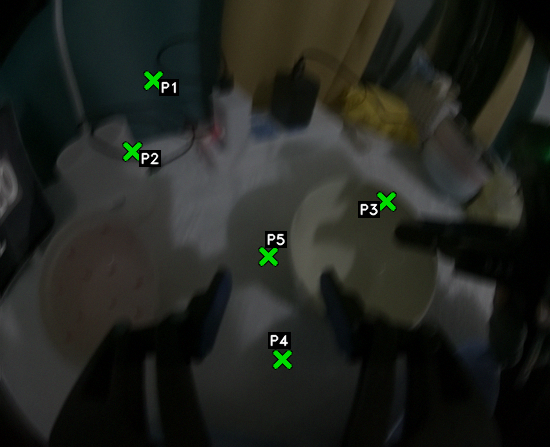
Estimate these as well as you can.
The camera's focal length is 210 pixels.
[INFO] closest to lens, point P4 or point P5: point P4
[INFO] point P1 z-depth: 17.0 cm
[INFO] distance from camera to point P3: 15.7 cm
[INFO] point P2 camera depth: 17.4 cm
